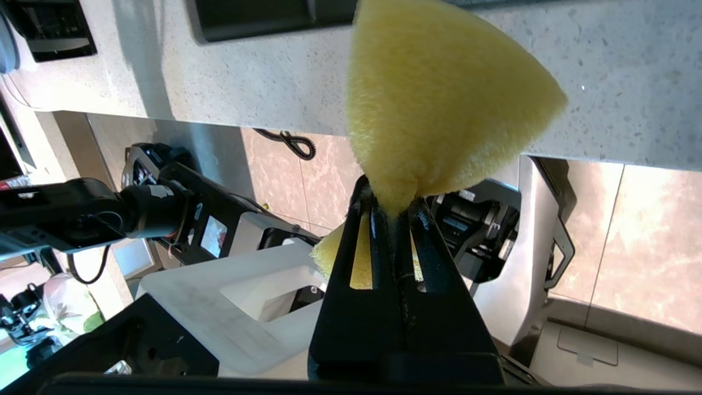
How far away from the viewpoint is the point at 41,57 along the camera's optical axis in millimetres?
769

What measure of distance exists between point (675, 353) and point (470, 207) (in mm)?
793

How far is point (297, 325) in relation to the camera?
32.3 cm

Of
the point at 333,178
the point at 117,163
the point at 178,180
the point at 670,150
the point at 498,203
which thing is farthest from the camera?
the point at 117,163

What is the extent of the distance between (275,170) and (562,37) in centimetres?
174.7

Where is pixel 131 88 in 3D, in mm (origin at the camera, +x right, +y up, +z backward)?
(-380, 194, -591)

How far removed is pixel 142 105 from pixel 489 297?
3.503ft

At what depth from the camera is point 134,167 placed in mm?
2222

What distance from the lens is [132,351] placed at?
0.889 feet

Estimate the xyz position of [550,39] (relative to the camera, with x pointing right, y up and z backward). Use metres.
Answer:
(0.129, 0.109, -0.234)

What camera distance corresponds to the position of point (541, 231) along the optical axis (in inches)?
37.80

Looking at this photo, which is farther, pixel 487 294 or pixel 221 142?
pixel 221 142

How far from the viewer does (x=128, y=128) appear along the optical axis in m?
2.704

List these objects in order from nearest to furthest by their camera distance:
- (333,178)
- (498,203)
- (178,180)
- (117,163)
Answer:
(178,180) → (498,203) → (333,178) → (117,163)

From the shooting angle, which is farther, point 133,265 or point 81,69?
point 133,265

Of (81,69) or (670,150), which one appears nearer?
(670,150)

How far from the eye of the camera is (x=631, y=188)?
103.7 centimetres

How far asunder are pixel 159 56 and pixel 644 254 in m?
1.345

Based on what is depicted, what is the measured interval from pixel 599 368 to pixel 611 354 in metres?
0.077

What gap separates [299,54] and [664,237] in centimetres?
119.5

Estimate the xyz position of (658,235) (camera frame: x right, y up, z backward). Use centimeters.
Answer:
(88.7, -9.3, -103.7)

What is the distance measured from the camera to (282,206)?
195.3 centimetres

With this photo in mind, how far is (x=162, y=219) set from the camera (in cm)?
58.4
